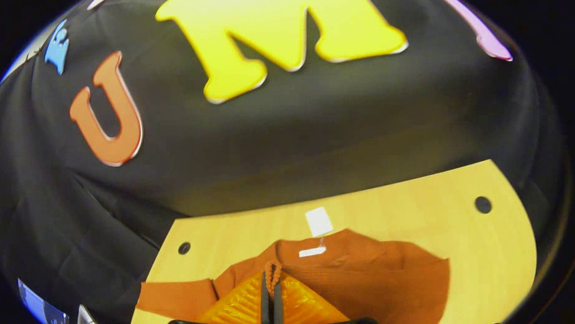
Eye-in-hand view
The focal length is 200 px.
The distance from the camera to the point at (174, 316) comes out to 29.6 cm.
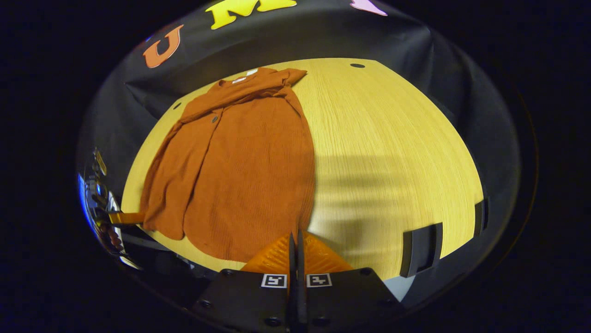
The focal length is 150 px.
The distance from the camera to the point at (244, 119) comes out to 27.8 cm.
